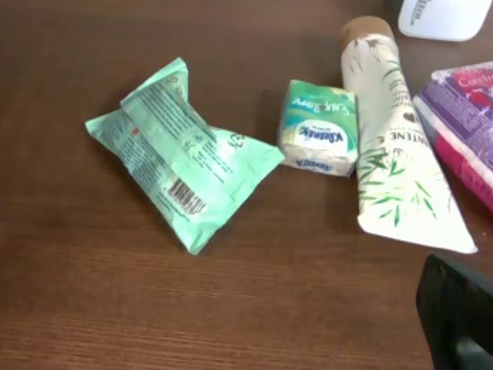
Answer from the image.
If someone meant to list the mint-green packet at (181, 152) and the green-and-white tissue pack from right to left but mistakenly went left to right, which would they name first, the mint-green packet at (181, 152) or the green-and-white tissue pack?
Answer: The mint-green packet
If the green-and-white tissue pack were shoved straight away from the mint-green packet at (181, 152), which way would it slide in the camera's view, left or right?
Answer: Right
